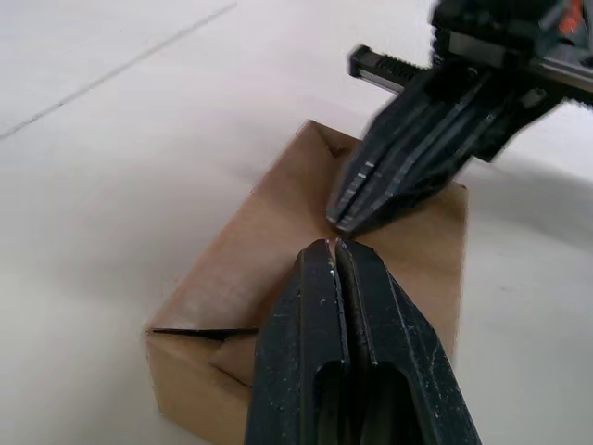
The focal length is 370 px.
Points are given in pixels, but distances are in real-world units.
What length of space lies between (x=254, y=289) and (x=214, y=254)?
15 mm

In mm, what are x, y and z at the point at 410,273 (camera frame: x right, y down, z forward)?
(33, 15, 105)

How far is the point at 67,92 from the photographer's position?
23.9cm

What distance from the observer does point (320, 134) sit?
14.3 centimetres

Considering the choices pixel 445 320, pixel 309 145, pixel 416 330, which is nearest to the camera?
pixel 416 330

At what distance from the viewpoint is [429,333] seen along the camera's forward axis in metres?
0.06

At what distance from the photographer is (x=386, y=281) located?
71 mm

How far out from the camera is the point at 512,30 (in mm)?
109

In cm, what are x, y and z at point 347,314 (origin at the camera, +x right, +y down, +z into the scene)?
(1.0, 1.7, 6.7)

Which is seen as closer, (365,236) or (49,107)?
(365,236)

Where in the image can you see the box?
(242, 277)

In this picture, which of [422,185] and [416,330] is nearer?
[416,330]

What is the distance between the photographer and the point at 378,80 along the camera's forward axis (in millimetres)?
158

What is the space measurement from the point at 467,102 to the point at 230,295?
0.10 meters

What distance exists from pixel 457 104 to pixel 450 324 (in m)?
0.07

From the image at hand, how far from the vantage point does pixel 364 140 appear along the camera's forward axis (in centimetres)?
12.3

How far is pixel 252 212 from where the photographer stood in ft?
0.37
